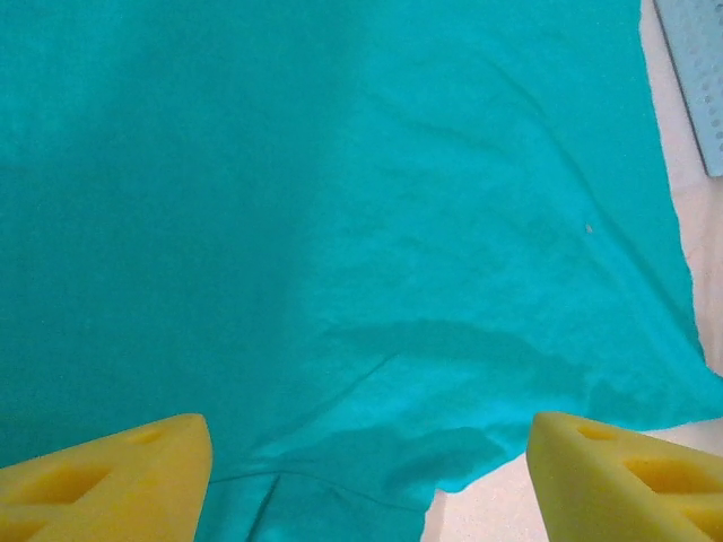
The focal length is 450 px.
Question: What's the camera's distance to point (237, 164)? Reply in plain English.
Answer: I'd estimate 18.5 cm.

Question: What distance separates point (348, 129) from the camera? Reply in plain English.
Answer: Depth: 22.4 cm.

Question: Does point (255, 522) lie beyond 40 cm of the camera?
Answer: No

